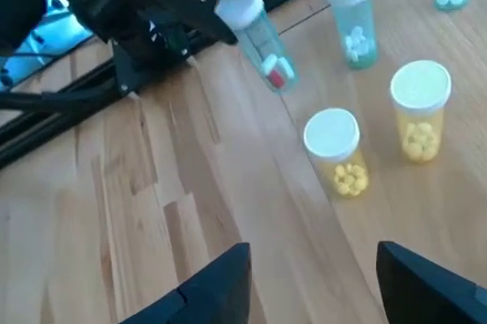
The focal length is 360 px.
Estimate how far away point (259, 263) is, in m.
0.384
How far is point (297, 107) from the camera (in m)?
0.258
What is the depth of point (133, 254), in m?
0.444
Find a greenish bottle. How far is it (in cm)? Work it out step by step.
Pixel: (264, 50)
Endpoints: (242, 52), (276, 28)
Size in pixels = √((276 − 242)² + (52 − 28)²) = 42 px
True size ≈ 2.7 cm
Depth = focal length × true size ÷ size in pixels = 360 × 2.7 ÷ 42 = 23.1 cm
